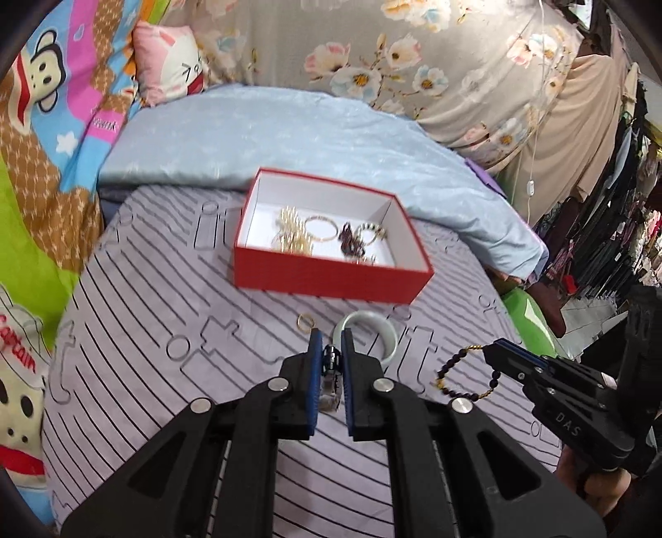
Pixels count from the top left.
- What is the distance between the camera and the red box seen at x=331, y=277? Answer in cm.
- ~27.5 centimetres
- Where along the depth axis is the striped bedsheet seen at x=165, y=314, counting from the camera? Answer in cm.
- ~22.3 centimetres
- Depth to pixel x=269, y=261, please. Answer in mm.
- ~250 millimetres
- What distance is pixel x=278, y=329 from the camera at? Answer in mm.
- ~258 millimetres
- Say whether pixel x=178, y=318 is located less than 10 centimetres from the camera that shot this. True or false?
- false
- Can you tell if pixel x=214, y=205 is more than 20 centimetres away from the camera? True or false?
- true
